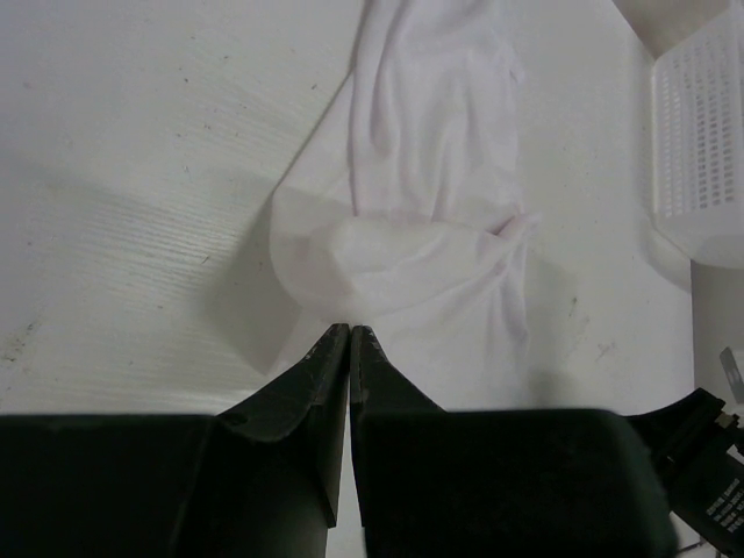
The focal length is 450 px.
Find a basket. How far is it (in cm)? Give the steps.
Location: (699, 133)
Endpoints: (698, 30), (698, 260)
Apparent span = 260 − 30 = 230 px
Physical span ≈ 31.9 cm
Distance = focal length × physical span / apparent span = 450 × 31.9 / 230 = 62.4 cm
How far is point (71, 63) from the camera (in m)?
0.194
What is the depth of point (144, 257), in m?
0.206
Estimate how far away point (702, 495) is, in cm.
28.8
